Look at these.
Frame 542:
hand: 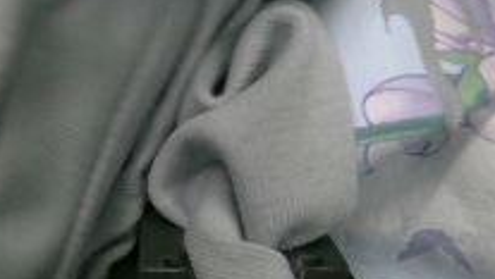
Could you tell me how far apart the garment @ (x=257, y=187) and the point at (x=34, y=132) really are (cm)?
4
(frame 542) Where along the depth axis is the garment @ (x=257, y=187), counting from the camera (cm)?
8
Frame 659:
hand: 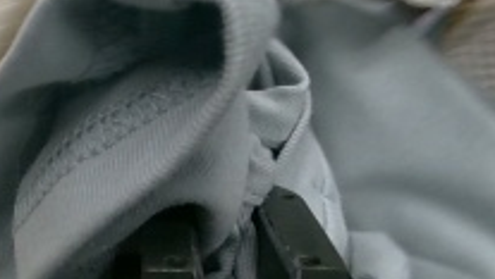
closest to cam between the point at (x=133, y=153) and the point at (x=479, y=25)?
point at (x=133, y=153)
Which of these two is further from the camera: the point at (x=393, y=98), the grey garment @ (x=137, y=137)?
point at (x=393, y=98)
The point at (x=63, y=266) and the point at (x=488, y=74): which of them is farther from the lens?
point at (x=488, y=74)
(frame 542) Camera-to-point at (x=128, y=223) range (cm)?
9
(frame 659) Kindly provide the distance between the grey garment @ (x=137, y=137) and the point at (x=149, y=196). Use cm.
1
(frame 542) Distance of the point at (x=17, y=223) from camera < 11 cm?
Yep
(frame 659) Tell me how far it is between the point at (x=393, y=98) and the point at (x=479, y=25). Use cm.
4
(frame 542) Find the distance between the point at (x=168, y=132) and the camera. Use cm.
9
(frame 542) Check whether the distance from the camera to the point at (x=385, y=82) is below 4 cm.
Nope
